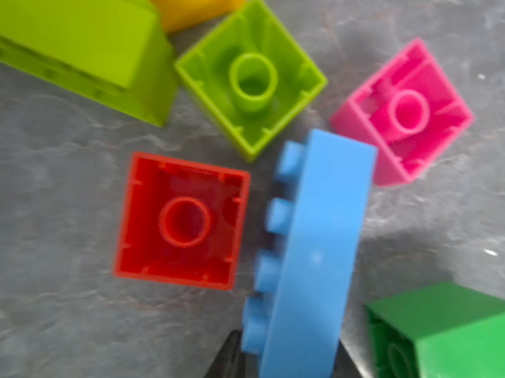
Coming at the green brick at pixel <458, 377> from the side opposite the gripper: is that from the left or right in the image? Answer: right
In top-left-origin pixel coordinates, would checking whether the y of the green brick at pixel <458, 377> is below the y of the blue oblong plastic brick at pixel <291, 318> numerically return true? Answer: no
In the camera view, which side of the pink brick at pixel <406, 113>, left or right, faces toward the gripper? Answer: left
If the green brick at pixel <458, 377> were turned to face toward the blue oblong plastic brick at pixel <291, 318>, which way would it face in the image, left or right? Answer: left
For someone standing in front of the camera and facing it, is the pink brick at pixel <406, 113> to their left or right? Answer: left
